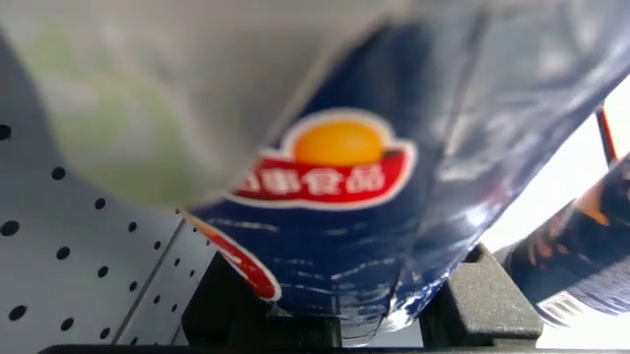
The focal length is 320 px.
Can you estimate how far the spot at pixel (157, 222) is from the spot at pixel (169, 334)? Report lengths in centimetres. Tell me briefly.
Around 10 cm, point to point.
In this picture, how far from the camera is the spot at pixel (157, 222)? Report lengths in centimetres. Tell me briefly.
It's 19 cm away.
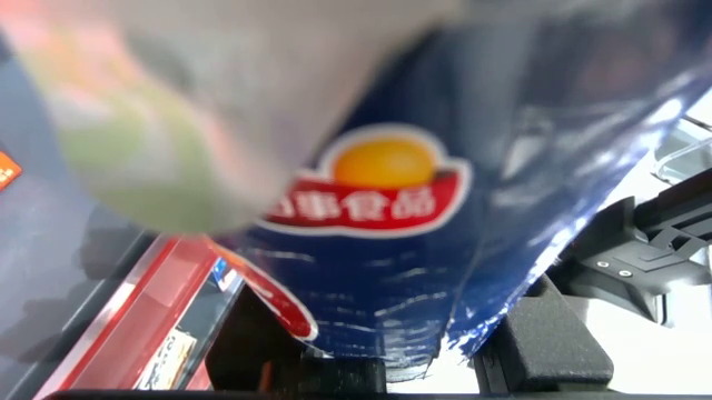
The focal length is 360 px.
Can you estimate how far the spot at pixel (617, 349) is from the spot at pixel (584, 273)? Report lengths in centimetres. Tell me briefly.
Around 6 cm, point to point.
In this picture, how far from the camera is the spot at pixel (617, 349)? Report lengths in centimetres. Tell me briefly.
It's 26 cm away.
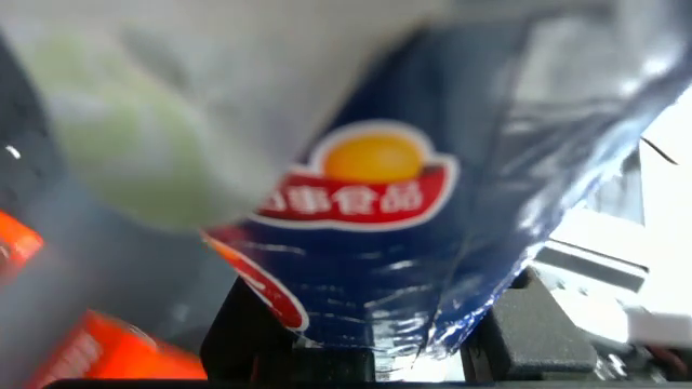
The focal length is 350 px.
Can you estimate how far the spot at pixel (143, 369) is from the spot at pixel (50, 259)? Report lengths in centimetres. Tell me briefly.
Around 19 cm, point to point.
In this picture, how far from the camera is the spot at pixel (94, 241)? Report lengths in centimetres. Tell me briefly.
It's 27 cm away.
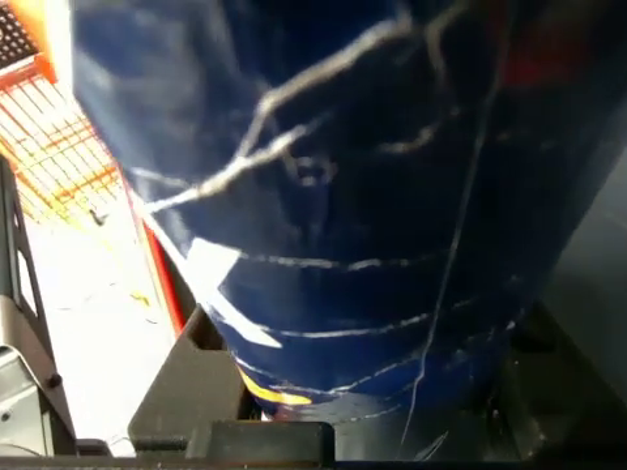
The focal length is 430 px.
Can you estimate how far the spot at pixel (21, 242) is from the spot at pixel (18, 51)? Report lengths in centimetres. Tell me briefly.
Around 32 cm, point to point.
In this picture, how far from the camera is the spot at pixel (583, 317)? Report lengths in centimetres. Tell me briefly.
It's 16 cm away.
